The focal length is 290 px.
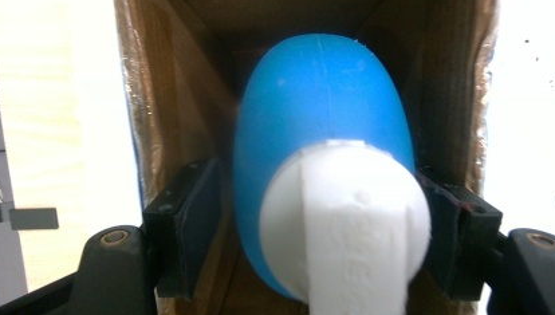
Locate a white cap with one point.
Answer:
[349, 219]

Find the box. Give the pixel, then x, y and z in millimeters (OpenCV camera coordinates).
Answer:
[168,118], at (-37, -13, 98)

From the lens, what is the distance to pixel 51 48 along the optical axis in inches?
9.94

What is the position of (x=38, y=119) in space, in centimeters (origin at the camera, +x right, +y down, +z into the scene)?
(-21.9, -3.4, 26.3)

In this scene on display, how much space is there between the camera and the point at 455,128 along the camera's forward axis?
93 millimetres

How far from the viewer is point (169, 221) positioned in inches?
2.56

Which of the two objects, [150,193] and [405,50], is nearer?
[150,193]

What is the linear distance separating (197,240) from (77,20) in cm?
25.9

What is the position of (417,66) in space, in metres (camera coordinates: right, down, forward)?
(0.056, -0.036, 0.115)

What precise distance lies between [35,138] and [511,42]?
1.388ft

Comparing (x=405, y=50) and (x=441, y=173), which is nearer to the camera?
(x=441, y=173)

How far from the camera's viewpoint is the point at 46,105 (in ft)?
0.854

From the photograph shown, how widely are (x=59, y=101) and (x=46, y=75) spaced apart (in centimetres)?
2.4

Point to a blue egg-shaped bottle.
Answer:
[322,103]

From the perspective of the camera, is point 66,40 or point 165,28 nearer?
point 165,28

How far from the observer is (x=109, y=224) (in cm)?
27.1

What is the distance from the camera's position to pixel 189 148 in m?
0.098

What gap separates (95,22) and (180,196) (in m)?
0.242

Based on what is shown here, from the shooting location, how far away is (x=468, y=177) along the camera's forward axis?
0.239 feet

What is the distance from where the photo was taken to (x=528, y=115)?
9.58 inches
